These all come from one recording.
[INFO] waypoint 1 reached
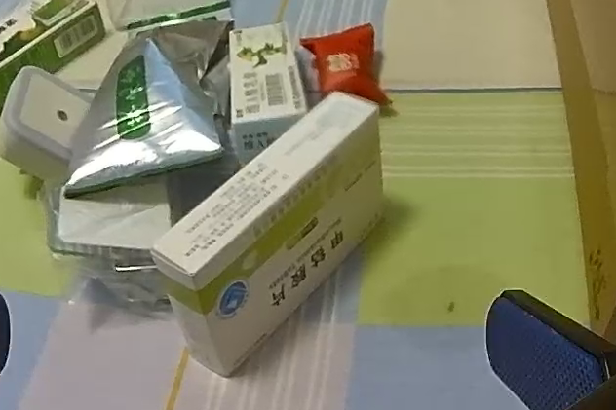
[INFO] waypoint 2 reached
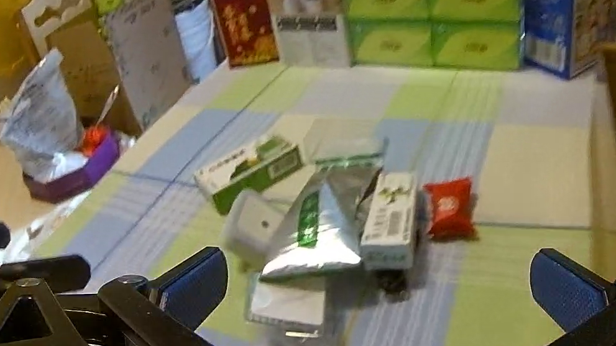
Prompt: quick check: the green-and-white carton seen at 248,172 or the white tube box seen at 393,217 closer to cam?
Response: The white tube box

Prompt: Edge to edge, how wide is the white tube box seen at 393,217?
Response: 4.5 centimetres

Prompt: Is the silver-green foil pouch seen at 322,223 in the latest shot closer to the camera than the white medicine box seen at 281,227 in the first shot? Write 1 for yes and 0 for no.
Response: 0

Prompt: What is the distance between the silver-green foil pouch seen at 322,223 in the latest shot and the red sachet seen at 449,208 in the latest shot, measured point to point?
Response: 11.9 centimetres

